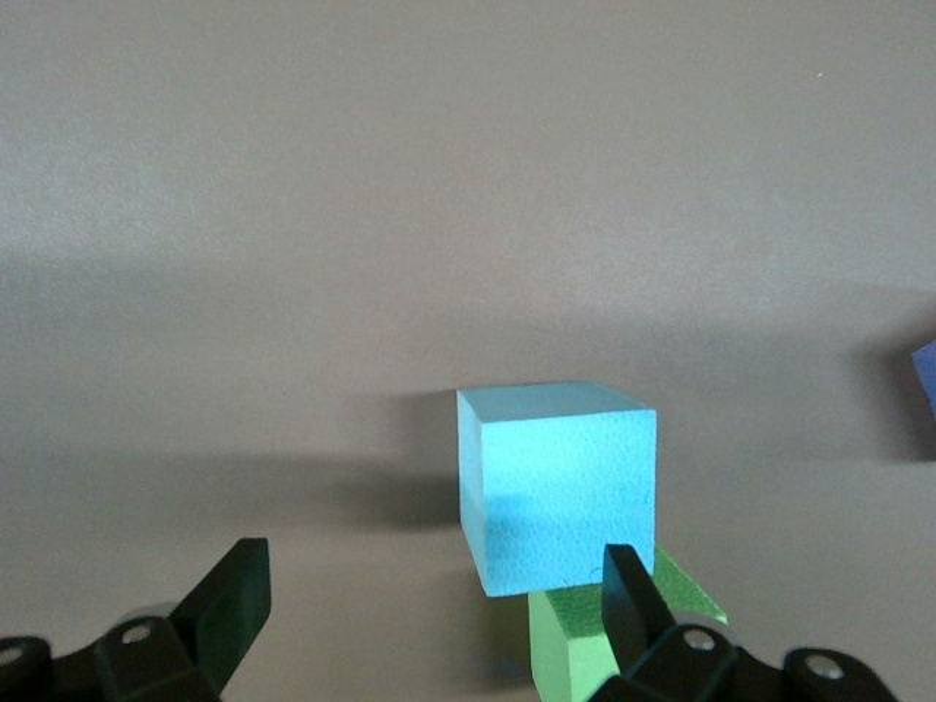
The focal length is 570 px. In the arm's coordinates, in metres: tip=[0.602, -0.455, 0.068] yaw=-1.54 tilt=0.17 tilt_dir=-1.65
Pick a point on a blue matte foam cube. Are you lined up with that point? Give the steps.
Blue matte foam cube: at (557, 481)
Going straight down, the gripper lands at: (418, 489)
Offset right in the image ≈ 0.040 m
Offset up in the image ≈ 0.020 m
Image right, in the arm's axes = (cos(yaw), sin(yaw)) = (cos(-1.54), sin(-1.54)) = (0.031, -1.000)
Image up, in the arm's axes = (-sin(yaw), cos(yaw)) = (1.000, 0.031)
Move = offset right × image right + offset up × image up = 0.040 × (0.031, -1.000) + 0.020 × (1.000, 0.031) = (0.021, -0.039) m
Goal = tip + move = (0.602, -0.455) + (0.021, -0.039) = (0.623, -0.494) m
Distance to move = √(0.021² + (-0.039)²) = 0.044 m
Lined up (within 0.02 m)? 0.044 ≥ 0.02, so no
